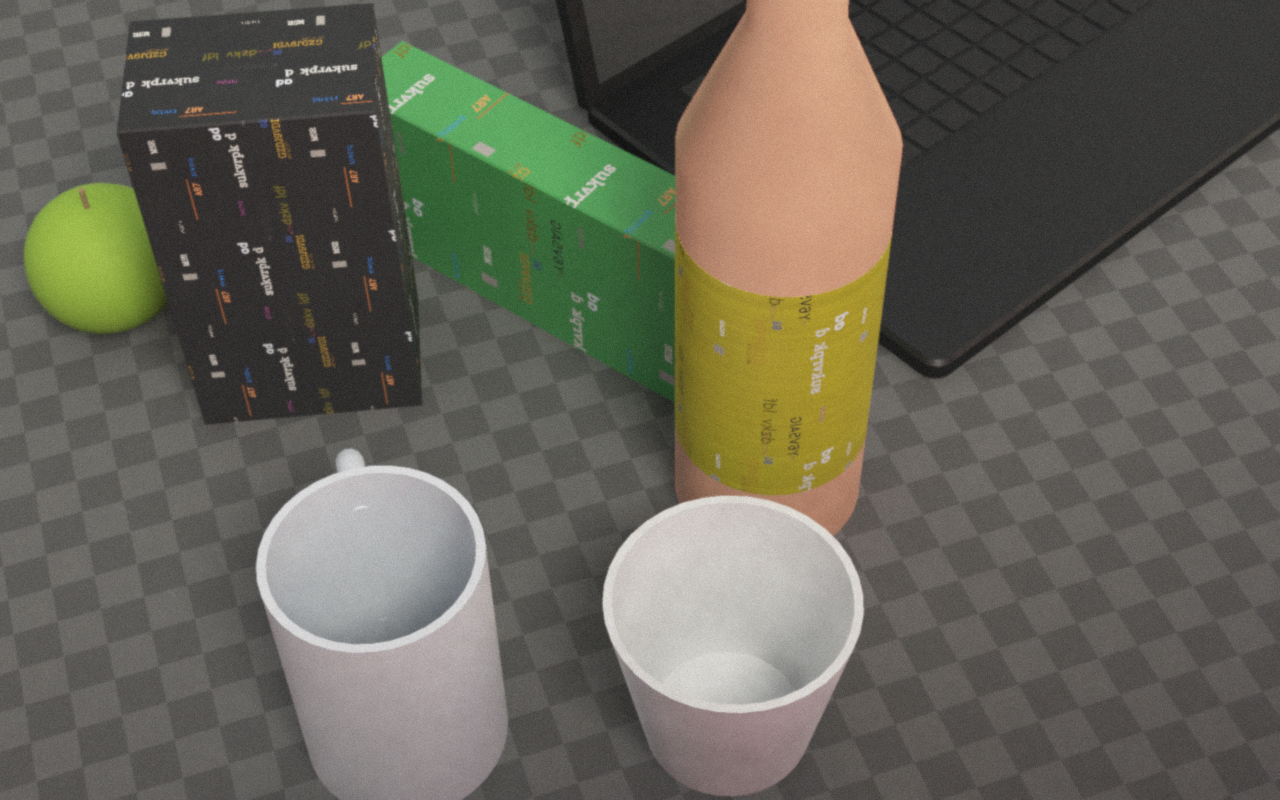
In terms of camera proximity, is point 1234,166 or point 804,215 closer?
point 804,215

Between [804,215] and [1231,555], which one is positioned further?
[1231,555]

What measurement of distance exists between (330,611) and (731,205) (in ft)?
0.70

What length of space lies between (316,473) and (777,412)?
0.691 ft

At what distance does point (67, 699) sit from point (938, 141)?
1.523 feet

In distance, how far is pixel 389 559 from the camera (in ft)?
2.18

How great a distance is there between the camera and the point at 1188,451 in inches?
30.17

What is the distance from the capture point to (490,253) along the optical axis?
0.80 m

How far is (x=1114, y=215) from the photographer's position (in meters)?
0.84

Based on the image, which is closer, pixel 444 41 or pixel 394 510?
pixel 394 510

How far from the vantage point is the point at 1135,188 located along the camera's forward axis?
0.85m

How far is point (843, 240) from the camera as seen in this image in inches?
23.83

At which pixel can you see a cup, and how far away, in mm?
(731, 636), 695 mm

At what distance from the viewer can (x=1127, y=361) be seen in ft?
2.62

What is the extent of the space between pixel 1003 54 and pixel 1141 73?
6.8cm

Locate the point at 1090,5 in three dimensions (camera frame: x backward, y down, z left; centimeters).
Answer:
(-94.0, -20.2, -23.0)

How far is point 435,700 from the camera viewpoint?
61.1cm

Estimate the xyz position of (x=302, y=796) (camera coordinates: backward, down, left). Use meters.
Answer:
(-0.668, 0.144, 0.123)
